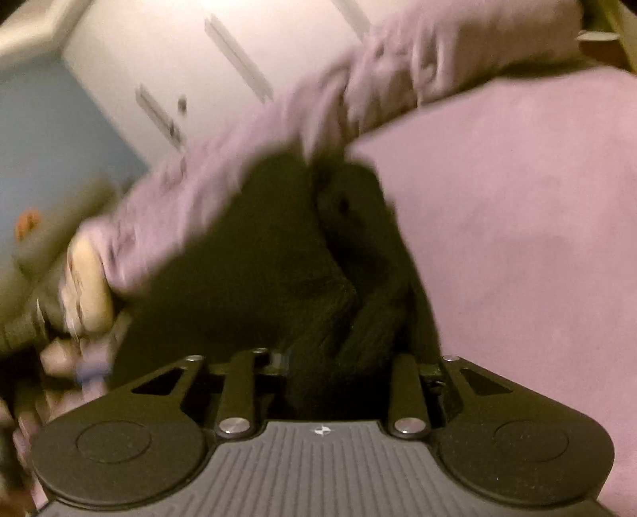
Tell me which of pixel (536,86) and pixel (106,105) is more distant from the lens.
Pixel (106,105)

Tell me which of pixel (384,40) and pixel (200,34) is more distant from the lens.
Pixel (200,34)

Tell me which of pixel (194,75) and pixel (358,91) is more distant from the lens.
Pixel (194,75)

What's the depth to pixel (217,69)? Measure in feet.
5.3 ft

